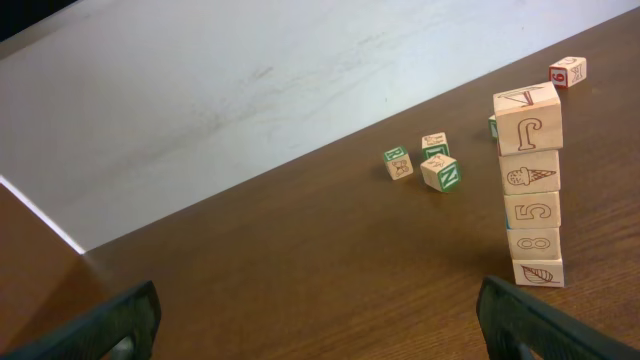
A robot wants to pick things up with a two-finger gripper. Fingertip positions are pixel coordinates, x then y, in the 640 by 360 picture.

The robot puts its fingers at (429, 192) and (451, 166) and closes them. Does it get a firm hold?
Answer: Yes

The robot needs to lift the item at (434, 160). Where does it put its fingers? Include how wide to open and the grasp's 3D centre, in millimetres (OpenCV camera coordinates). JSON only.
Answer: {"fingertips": [[426, 196], [465, 165]], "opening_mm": 68, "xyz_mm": [148, 0, 384]}

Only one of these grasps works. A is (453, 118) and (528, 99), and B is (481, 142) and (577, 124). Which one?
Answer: B

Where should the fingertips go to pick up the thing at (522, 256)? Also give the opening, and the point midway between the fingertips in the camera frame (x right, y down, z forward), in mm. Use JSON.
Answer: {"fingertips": [[491, 129], [581, 155]], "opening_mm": 62, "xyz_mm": [128, -25, 196]}

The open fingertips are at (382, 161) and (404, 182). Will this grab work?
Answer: Yes

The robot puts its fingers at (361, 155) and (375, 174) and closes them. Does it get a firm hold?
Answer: No

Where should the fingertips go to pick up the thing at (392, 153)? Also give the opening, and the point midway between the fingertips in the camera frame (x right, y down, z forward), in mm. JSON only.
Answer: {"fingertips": [[381, 175], [417, 161]], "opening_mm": 51, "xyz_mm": [108, -17, 446]}

